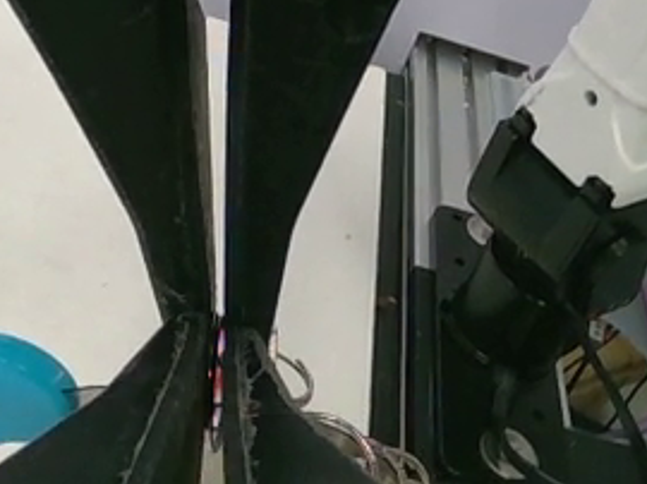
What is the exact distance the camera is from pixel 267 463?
90 mm

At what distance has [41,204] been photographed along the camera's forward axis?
504mm

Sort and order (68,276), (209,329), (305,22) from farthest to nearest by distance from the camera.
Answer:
(68,276) > (209,329) > (305,22)

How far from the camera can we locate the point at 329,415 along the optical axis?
46.5 cm

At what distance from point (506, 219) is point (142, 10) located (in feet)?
1.189

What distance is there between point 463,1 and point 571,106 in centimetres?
34.6

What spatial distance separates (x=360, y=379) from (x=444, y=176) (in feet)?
0.645

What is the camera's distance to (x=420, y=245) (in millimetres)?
574

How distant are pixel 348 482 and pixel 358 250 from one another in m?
0.474

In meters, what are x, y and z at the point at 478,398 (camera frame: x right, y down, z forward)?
(0.079, 0.081, 0.495)

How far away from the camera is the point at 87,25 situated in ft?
0.344

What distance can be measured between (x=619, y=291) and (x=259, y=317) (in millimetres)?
340

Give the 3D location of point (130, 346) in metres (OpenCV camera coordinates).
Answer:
(-0.095, 0.051, 0.457)

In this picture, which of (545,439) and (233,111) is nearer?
(233,111)

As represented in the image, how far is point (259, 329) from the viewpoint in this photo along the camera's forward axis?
0.490 ft

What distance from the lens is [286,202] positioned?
5.17 inches

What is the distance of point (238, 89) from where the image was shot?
118 millimetres

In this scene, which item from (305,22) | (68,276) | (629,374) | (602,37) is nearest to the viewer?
(305,22)

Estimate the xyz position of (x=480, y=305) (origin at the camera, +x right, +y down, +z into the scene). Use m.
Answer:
(0.081, 0.033, 0.503)

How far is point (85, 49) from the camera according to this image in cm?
10.8

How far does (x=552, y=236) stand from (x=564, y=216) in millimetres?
12

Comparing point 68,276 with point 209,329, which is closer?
point 209,329

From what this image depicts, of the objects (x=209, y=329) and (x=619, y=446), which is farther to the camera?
(x=619, y=446)
